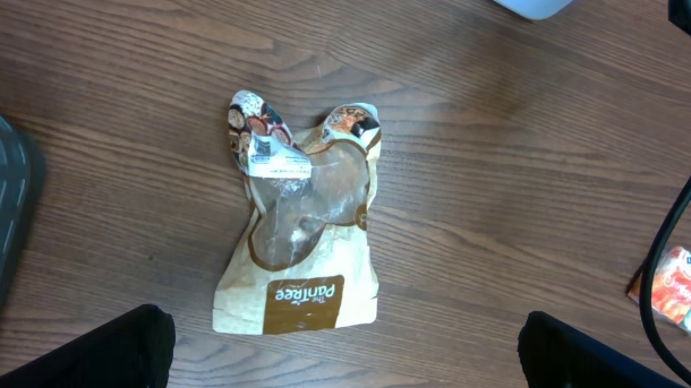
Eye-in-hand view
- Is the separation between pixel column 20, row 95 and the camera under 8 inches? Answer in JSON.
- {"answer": false}
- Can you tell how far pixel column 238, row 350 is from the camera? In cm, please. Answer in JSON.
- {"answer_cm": 34.7}
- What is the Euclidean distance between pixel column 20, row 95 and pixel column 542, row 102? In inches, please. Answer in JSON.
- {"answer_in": 19.0}
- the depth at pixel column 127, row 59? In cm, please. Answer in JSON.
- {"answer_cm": 31.3}
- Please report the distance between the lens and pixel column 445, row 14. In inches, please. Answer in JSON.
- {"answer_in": 14.2}
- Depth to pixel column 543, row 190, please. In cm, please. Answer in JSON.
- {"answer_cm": 39.2}
